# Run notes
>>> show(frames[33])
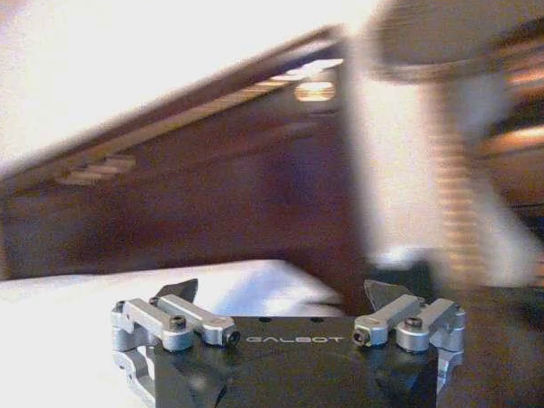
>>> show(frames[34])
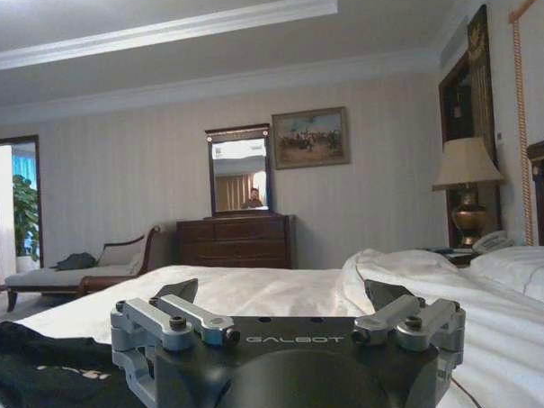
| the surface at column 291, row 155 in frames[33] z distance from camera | 112.4 cm |
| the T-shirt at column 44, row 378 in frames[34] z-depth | 61.3 cm |
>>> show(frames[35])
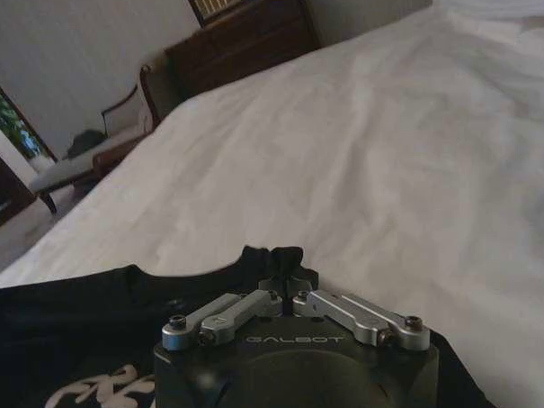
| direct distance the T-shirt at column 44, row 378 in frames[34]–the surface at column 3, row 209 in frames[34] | 531.6 cm |
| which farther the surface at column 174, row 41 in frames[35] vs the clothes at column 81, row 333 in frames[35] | The surface at column 174, row 41 in frames[35] |
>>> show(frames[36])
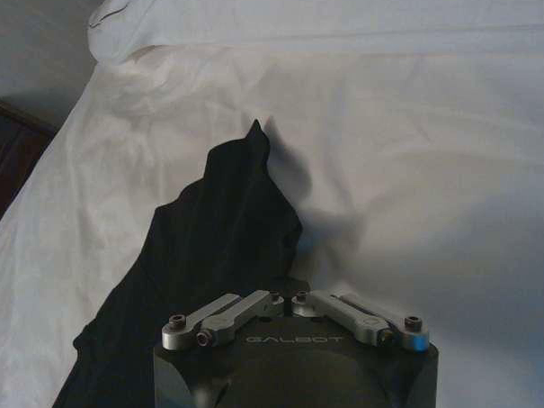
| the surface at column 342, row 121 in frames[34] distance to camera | 374.4 cm |
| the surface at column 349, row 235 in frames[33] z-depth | 107.3 cm |
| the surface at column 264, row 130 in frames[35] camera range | 71.5 cm |
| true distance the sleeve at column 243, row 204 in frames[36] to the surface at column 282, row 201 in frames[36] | 3.8 cm |
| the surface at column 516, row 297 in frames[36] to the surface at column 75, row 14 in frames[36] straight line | 354.6 cm |
